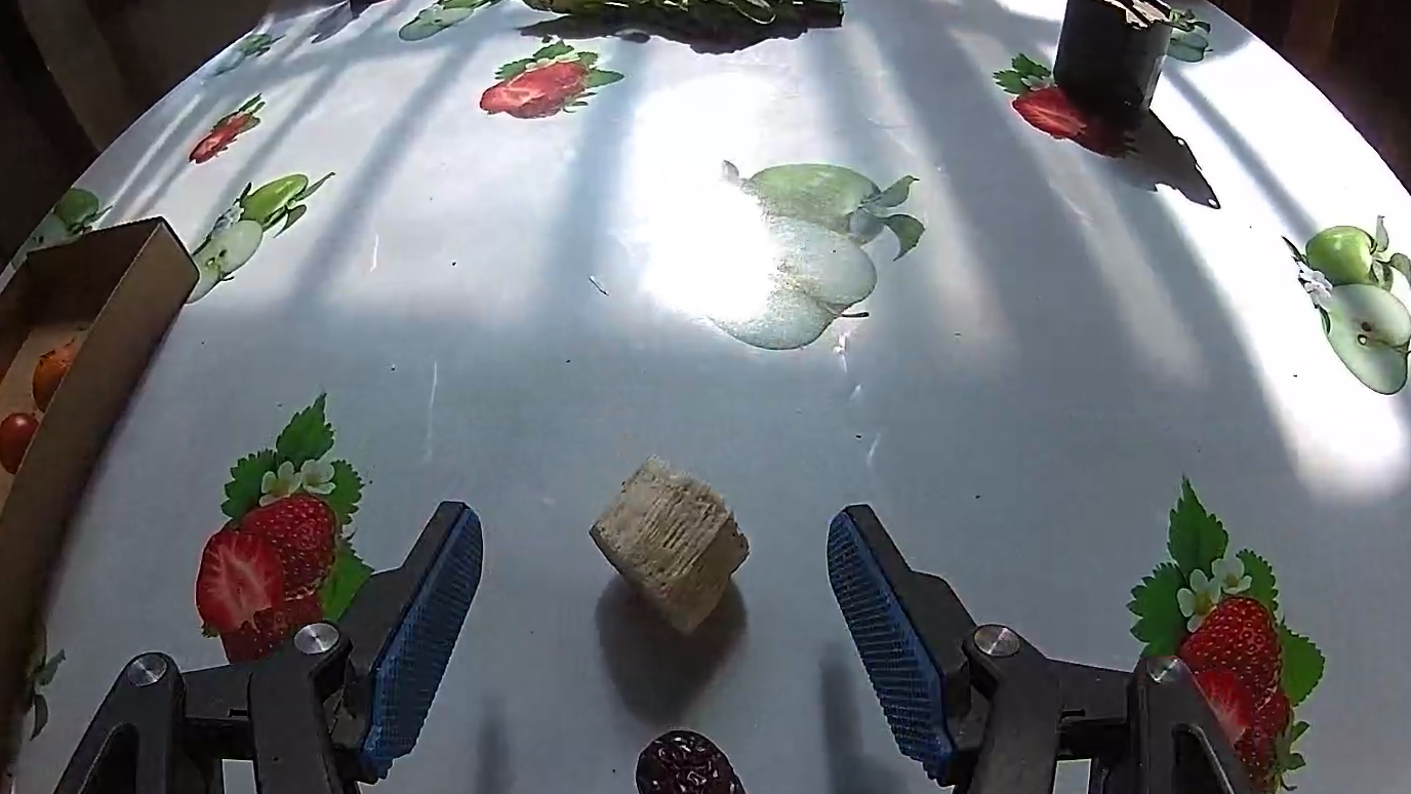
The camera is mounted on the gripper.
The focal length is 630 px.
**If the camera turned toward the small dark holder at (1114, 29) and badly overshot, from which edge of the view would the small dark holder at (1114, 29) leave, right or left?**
left

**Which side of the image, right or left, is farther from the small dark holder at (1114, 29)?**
left

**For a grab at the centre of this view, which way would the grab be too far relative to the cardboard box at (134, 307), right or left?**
right

